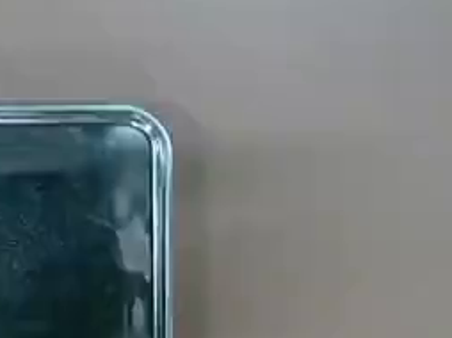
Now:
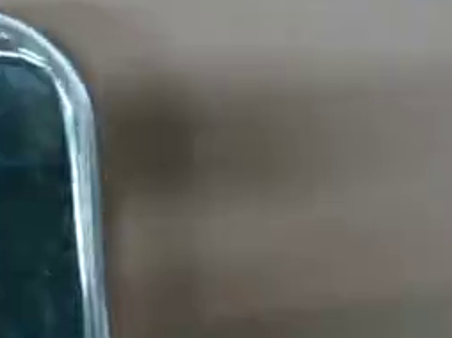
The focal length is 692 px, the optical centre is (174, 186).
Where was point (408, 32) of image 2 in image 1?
[292, 116]
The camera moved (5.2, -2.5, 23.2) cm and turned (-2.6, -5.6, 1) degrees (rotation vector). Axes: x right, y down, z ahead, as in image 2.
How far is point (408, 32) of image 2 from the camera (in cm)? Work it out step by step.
Match in image 1: (292, 116)
Lens distortion: small
With the camera's turn undone = (292, 116) rotated by (2.6, 5.6, -1) degrees = (362, 79)
Shift in y = 79 - 32 = 47 px
Pixels from centre = 79 - 186 = -107 px
Depth = (focal length * move down - pixels from centre * move ahead) / shift = (692 * (-2.5) - (-107) * 23.2) / 47 = (-1730 - (-2482.4)) / 47 = 752.4 / 47 = 16.0 cm
